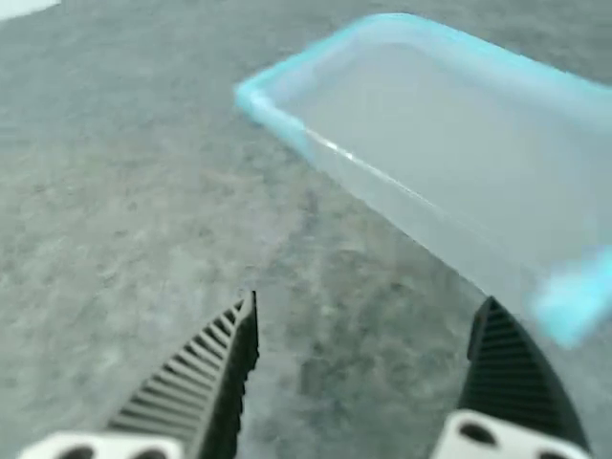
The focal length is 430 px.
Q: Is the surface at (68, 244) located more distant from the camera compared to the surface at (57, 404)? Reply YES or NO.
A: YES.
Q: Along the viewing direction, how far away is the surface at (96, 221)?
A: 0.257 m.
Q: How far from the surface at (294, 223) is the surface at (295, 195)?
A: 0.019 m.
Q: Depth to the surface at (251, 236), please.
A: 0.239 m.
